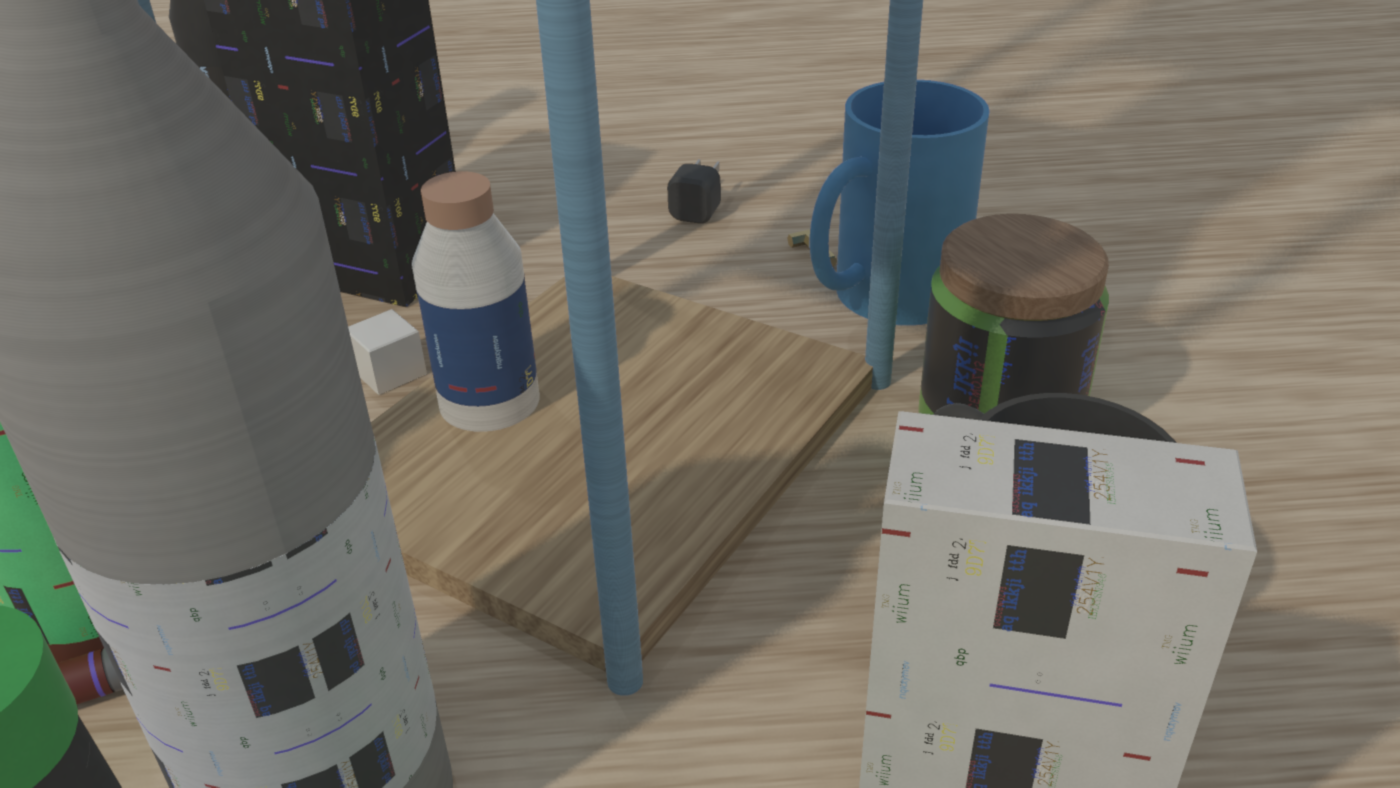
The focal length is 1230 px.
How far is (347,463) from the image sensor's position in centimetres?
33.0

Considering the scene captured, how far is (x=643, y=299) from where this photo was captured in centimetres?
67.9

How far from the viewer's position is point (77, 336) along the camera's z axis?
0.267 m

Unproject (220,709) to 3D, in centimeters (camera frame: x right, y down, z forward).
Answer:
(-13.3, 8.8, 34.1)

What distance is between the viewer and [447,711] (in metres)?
0.472

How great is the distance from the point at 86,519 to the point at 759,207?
546 mm

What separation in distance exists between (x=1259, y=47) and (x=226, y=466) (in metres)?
0.939

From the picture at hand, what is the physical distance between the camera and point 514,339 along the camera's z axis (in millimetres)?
567

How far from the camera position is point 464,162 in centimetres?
85.4

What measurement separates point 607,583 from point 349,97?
327 mm

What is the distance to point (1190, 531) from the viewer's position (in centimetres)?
30.1

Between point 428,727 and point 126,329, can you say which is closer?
point 126,329

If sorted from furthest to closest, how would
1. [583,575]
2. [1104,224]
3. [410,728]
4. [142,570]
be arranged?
[1104,224] → [583,575] → [410,728] → [142,570]

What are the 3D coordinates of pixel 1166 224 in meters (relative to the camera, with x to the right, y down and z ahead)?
(0.289, -0.105, 0.760)

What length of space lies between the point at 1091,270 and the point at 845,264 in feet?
0.573

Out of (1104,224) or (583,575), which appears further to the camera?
(1104,224)

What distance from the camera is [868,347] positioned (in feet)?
2.031
